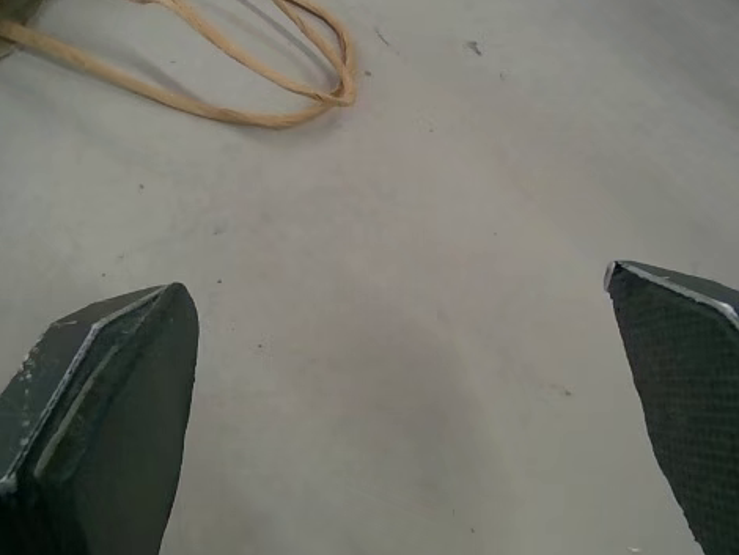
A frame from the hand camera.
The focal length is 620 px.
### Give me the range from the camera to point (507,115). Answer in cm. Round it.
Roughly 21cm from the viewpoint.

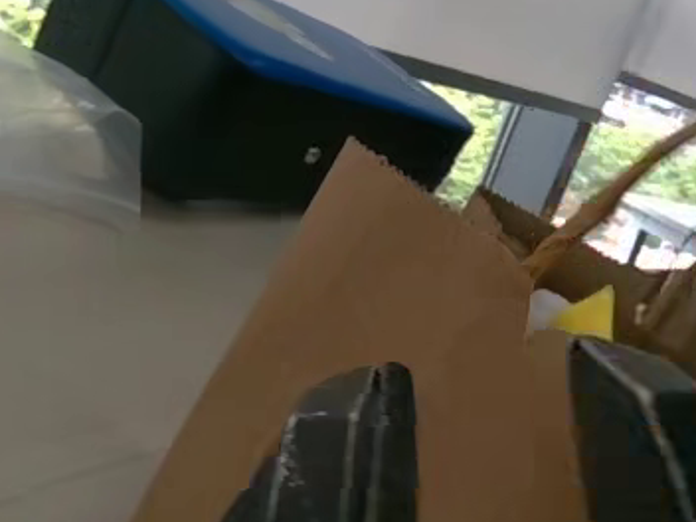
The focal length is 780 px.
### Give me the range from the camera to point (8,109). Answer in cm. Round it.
Roughly 42cm from the viewpoint.

